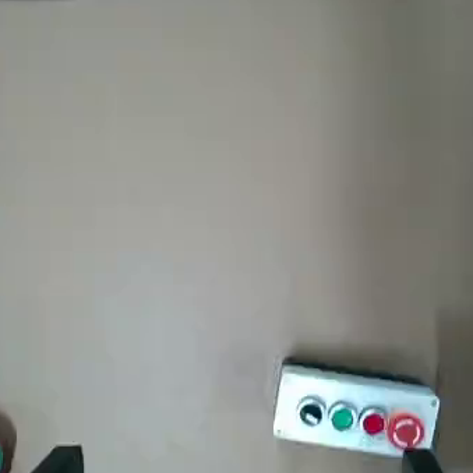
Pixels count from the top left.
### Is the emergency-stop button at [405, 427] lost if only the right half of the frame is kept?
no

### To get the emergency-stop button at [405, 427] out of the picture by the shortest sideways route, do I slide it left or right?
right

